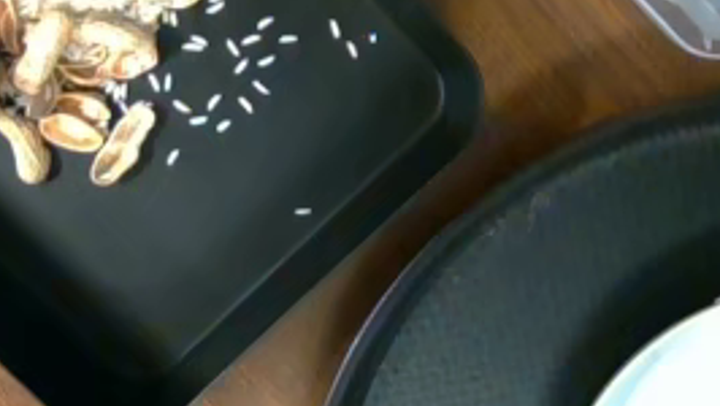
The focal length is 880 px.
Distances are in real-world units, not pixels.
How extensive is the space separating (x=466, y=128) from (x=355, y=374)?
0.342 feet

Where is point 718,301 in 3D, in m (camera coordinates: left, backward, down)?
(-0.140, -0.339, 0.038)

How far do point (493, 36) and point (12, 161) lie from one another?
0.187 m

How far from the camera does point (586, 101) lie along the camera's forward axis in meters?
0.331

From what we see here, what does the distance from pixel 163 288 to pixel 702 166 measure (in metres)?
0.211

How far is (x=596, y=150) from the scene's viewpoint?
325 mm

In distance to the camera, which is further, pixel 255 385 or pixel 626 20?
pixel 255 385

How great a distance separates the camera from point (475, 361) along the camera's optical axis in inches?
13.54

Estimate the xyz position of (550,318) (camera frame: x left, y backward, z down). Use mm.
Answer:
(-74, -341, 44)

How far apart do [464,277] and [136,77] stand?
5.68 inches

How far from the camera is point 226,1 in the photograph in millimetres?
324

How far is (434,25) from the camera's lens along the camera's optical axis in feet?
1.022

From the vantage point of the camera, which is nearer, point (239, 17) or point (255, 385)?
point (239, 17)

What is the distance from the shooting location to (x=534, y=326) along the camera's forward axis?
341mm

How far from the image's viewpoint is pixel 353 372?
33.9cm

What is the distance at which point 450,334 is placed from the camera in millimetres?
342

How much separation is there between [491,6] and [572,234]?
0.301 feet

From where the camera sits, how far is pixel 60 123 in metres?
0.331

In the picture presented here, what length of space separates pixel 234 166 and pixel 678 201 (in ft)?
0.557

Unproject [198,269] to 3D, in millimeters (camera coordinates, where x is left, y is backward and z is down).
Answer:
(61, -341, 25)
